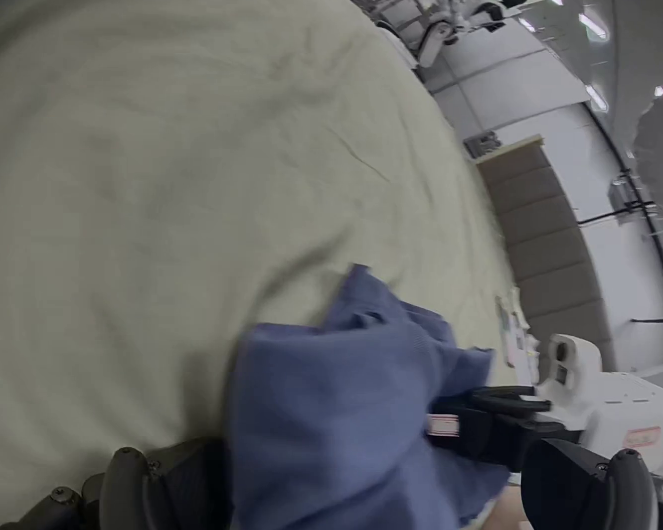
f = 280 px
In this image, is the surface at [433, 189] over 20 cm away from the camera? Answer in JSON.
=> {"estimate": true}
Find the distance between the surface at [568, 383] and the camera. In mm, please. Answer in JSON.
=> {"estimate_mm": 155}
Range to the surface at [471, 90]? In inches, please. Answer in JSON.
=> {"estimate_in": 105.3}
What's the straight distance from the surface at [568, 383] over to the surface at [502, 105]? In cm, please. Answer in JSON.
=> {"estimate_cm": 324.4}
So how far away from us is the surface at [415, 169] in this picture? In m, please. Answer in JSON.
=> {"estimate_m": 0.351}
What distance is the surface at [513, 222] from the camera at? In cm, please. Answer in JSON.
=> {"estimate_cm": 104.7}
